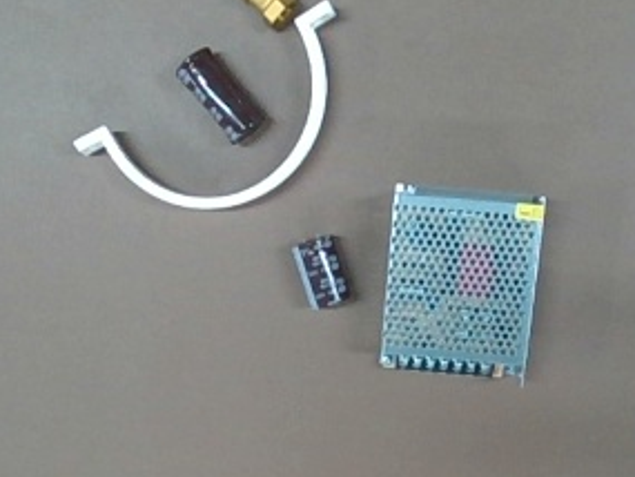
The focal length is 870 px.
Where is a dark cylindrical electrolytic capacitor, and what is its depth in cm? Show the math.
Position in the image: (219, 94)
Edge pixels: (190, 56), (256, 135)
Apparent span = √((256 − 190)² + (135 − 56)²) = 103 px
True span ≈ 6.7 cm
Distance = focal length × true span ÷ apparent span = 870 × 6.7 ÷ 103 = 56.6 cm
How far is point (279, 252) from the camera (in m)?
0.62
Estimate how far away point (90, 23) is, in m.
0.60
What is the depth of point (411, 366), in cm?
60.6
